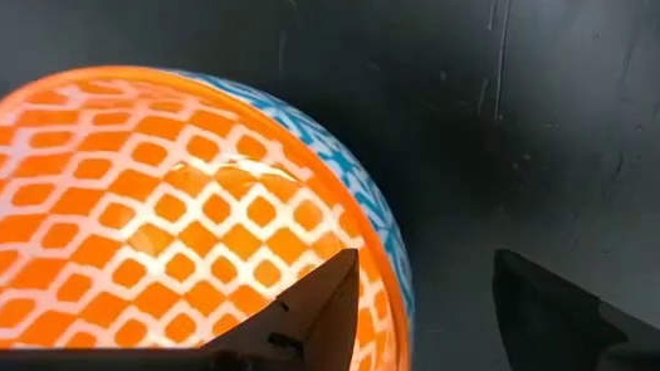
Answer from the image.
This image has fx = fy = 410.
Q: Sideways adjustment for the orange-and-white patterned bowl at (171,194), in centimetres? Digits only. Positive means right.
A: -9.0
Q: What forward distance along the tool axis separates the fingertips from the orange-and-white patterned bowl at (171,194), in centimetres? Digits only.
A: 5.0
